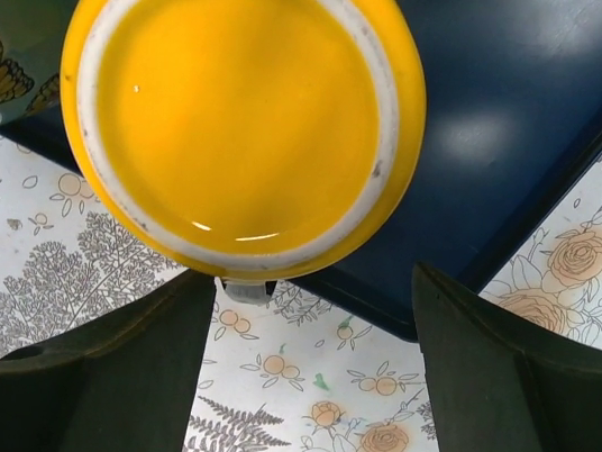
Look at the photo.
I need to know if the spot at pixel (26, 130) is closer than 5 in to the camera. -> nope
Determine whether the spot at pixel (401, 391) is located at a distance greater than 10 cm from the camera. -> yep
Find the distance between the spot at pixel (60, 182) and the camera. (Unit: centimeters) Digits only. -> 19.8
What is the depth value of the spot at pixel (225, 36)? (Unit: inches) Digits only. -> 3.4
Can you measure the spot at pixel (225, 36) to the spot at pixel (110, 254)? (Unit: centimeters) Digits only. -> 15.4
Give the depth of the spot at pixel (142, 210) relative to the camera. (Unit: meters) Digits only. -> 0.104
